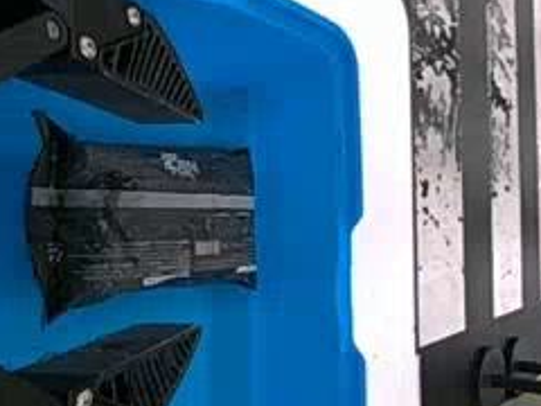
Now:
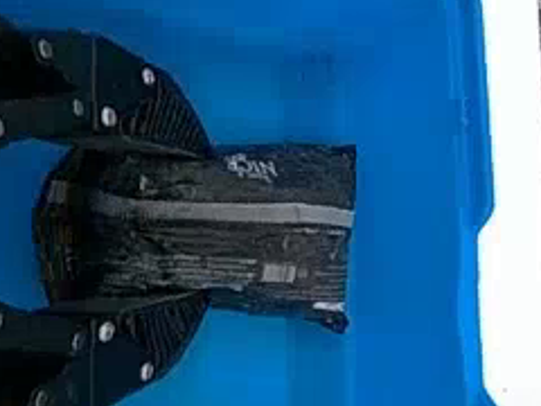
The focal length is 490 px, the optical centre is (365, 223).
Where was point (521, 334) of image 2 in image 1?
[388, 312]
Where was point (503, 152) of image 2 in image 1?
[377, 167]
